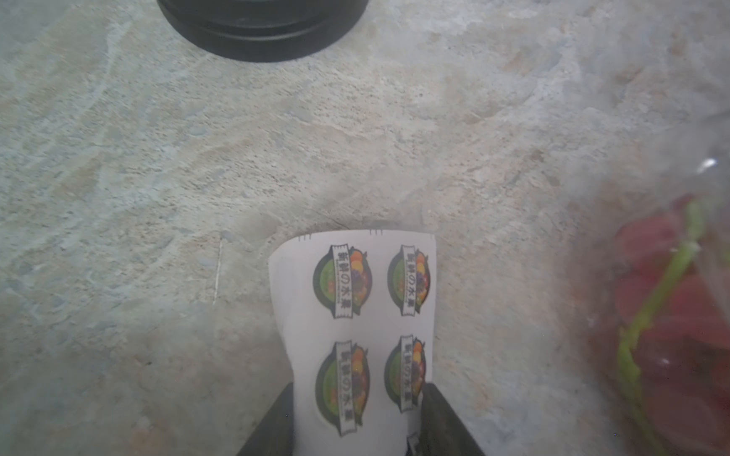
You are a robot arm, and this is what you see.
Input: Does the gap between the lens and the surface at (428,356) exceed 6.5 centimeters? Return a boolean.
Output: true
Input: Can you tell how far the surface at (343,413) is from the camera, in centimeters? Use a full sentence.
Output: The camera sees the surface at (343,413) at a depth of 9.1 centimeters.
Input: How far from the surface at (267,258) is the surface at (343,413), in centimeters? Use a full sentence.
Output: Going straight from the surface at (343,413) to the surface at (267,258) covers 5.8 centimeters.
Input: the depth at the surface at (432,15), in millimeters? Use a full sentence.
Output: The camera is separated from the surface at (432,15) by 153 millimeters.
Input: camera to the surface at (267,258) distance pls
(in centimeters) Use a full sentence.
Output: Measured from the camera, the surface at (267,258) is 10.9 centimeters away.
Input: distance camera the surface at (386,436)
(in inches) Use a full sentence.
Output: The surface at (386,436) is at a depth of 3.6 inches.
